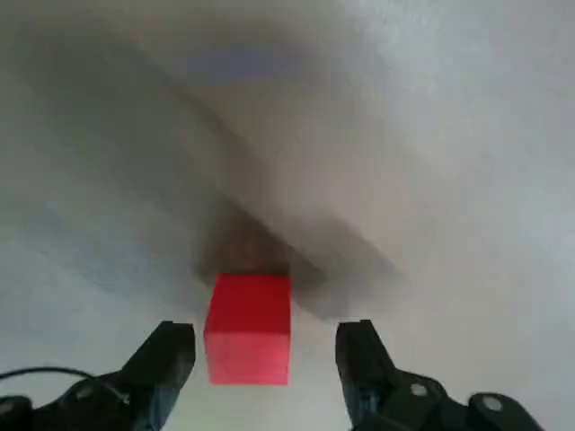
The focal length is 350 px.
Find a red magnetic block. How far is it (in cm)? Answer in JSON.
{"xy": [248, 325], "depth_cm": 13.6}
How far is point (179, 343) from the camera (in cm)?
11.9
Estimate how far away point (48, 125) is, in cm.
12.7
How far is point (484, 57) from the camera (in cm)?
11.8
